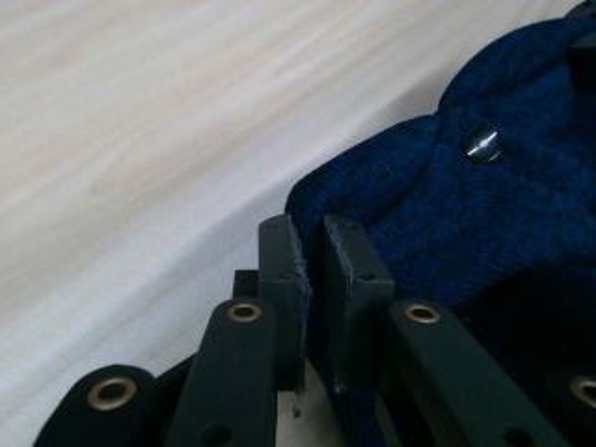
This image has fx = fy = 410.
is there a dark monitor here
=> no
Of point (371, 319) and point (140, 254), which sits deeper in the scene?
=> point (140, 254)
